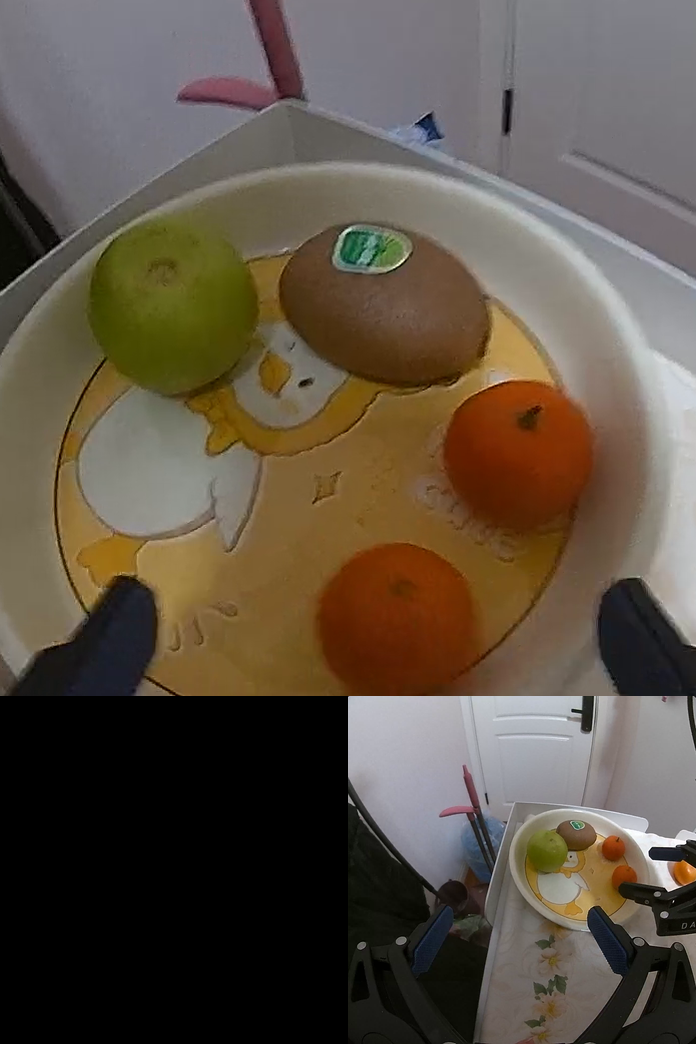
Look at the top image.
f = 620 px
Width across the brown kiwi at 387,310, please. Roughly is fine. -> 0.05 m
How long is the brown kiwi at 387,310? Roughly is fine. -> 0.06 m
